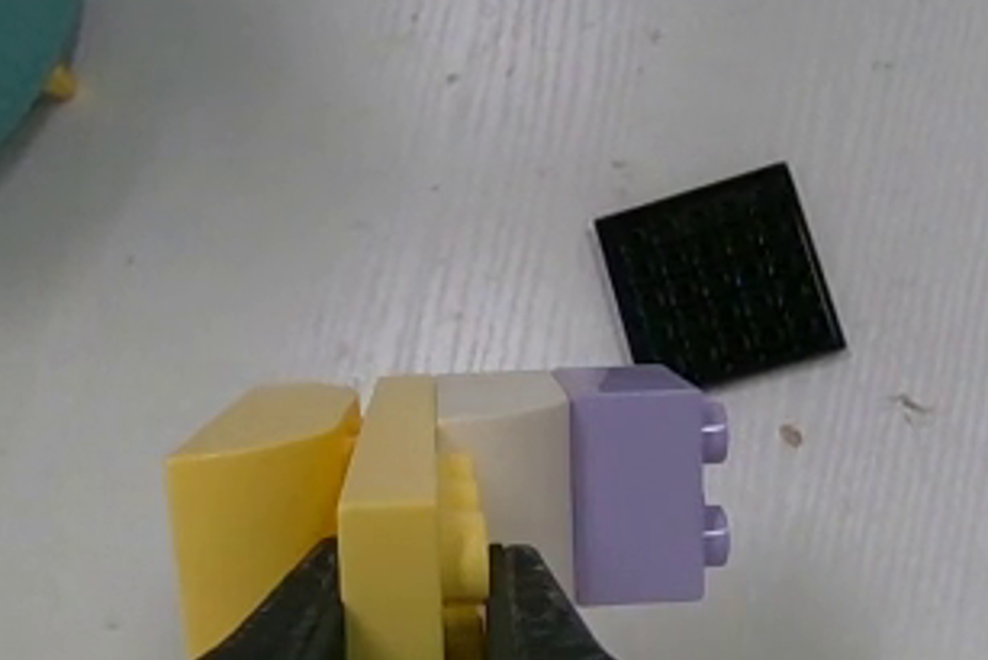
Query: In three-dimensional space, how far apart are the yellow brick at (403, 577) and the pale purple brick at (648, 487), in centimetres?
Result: Just about 7.2 centimetres.
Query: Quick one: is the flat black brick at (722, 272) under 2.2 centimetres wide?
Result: no
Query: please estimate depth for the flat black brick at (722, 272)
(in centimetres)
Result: The camera is 29.6 centimetres from the flat black brick at (722, 272).
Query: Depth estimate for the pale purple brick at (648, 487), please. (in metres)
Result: The depth is 0.181 metres.
